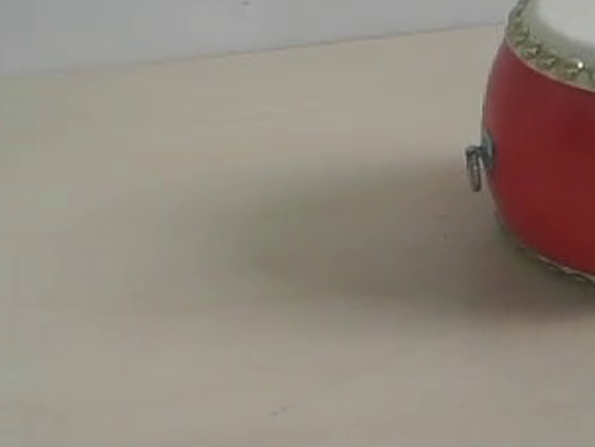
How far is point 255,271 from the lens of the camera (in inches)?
18.00

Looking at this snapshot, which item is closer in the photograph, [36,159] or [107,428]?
[107,428]

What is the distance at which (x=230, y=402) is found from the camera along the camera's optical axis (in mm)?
382

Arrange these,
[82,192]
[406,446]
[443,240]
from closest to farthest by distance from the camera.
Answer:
[406,446], [443,240], [82,192]

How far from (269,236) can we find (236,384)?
0.108 metres

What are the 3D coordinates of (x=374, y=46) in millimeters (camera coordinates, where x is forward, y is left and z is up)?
(666, -51, 118)

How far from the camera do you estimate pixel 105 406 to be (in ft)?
1.266

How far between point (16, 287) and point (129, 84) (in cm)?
22.9

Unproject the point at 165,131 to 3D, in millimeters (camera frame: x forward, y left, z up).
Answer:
(587, 80, 56)

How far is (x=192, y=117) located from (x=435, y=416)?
11.55 inches

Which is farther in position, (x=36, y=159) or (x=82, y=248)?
(x=36, y=159)

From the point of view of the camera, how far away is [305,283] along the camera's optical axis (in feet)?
1.461

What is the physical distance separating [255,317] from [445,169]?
151 mm

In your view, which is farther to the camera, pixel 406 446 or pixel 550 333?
pixel 550 333

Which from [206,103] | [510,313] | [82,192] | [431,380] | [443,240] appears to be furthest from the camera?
[206,103]

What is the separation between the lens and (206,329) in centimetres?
42.3

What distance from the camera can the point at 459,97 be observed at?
1.937ft

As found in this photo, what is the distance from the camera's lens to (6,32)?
666mm

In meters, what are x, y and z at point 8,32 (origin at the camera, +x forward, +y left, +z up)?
(0.666, 0.199, 0.131)

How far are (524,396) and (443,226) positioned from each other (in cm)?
12.2

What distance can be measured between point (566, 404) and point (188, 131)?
0.976 feet

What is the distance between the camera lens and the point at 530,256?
448mm

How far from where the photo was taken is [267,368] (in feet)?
1.304
